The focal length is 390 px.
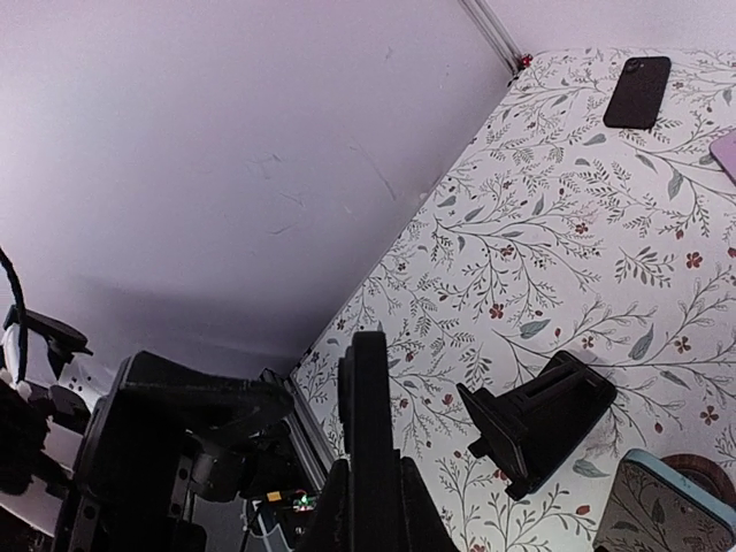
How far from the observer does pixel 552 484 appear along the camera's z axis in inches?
10.22

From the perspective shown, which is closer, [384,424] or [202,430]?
[384,424]

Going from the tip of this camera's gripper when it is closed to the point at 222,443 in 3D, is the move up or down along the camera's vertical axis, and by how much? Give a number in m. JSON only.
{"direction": "down", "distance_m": 0.029}

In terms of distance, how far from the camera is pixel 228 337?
0.609 metres

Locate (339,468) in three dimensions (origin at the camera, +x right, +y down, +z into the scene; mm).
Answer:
(-7, 46, 85)

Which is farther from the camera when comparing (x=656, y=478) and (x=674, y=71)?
(x=674, y=71)

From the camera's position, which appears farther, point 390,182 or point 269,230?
point 390,182

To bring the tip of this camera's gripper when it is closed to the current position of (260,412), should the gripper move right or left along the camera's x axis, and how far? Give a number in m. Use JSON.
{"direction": "left", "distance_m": 0.043}

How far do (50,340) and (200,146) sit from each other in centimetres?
32.6

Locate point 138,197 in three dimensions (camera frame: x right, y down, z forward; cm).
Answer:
(-32.2, -10.6, 47.4)

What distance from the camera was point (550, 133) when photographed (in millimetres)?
468

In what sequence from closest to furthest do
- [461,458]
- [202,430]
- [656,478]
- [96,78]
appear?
[656,478]
[202,430]
[461,458]
[96,78]

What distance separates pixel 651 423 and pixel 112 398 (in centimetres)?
34.5

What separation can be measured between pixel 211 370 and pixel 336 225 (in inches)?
12.77

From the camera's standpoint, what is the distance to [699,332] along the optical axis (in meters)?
0.232

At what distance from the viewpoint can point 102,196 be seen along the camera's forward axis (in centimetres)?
45.0

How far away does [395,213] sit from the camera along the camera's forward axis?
0.664 m

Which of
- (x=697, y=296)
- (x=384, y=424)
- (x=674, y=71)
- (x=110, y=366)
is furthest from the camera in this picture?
(x=110, y=366)

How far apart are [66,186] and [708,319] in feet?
2.404

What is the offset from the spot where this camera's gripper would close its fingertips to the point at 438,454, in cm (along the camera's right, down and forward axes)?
(6.6, 12.4, 25.6)

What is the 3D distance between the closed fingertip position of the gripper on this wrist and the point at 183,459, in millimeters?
129

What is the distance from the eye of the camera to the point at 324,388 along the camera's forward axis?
0.521 metres

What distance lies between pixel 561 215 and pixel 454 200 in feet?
0.577

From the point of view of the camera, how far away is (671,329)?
25.3 centimetres

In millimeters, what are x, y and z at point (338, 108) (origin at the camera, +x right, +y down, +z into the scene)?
(-47, -250, 558)

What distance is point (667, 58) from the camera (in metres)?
0.361
